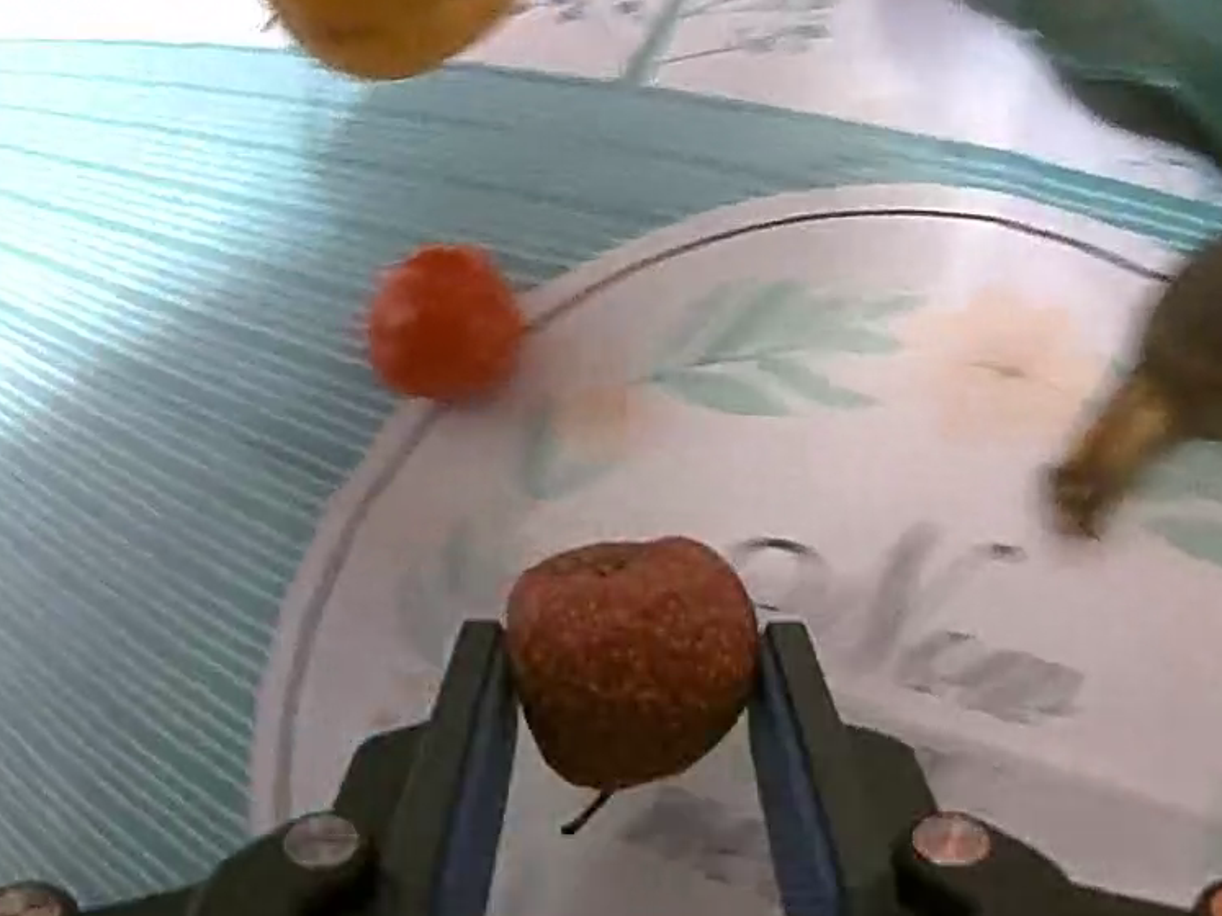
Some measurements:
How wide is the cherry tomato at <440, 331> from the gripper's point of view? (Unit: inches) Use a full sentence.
The true width of the cherry tomato at <440, 331> is 1.1 in.
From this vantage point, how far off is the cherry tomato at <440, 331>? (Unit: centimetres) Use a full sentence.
From the lens, the cherry tomato at <440, 331> is about 17.1 cm away.
